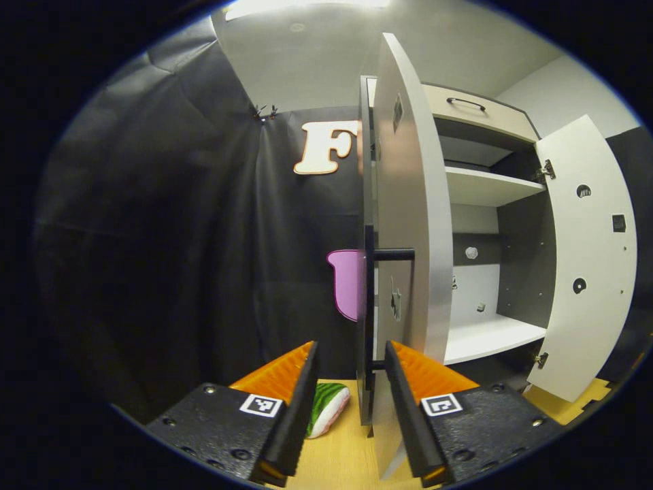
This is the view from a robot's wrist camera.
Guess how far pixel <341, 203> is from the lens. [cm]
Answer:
71.8 centimetres
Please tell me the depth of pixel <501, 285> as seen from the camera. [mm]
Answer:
507 millimetres
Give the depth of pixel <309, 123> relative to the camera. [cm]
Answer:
75.4 centimetres
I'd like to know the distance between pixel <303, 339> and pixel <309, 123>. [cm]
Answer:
93.8 centimetres
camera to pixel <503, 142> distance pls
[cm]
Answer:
35.6 centimetres
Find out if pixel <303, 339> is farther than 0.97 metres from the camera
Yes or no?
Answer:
no
